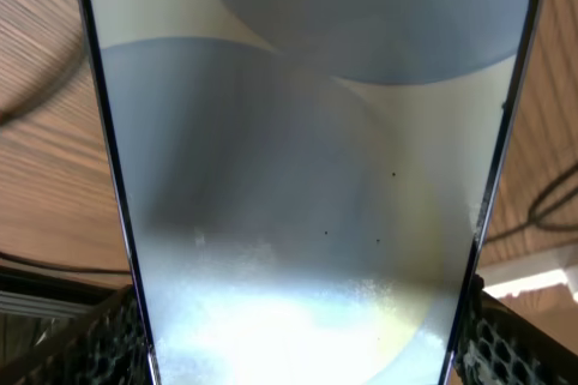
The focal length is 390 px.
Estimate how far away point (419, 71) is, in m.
0.065
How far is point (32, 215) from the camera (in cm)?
24.9
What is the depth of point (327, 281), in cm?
8.3
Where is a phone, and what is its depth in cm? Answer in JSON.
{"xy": [307, 74], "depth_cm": 6.6}
